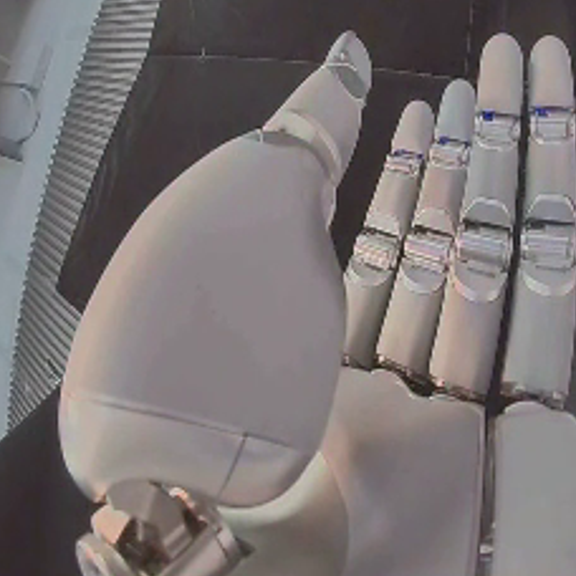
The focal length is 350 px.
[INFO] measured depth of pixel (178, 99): 0.842m
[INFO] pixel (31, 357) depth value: 1.249m
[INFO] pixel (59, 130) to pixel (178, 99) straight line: 0.724m
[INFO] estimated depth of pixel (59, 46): 1.156m
